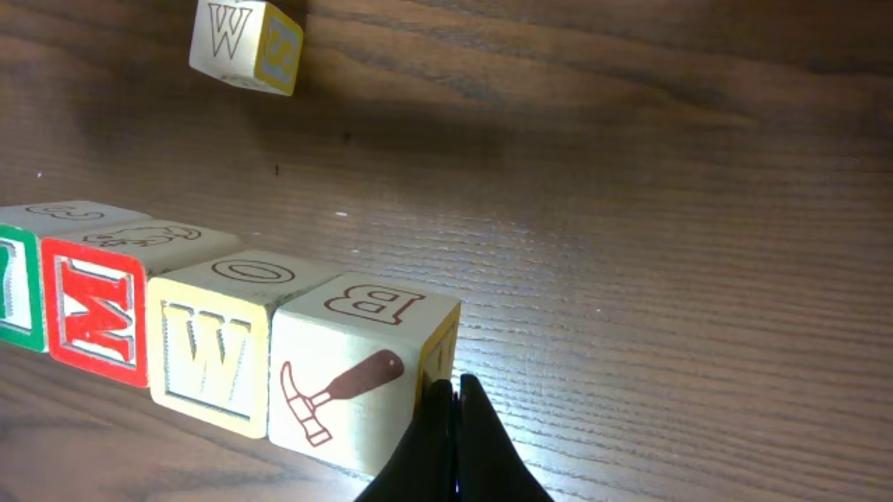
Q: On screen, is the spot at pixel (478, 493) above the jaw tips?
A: no
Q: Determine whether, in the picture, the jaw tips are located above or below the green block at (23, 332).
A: below
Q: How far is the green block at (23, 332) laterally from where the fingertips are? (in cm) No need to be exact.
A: 11 cm to the left
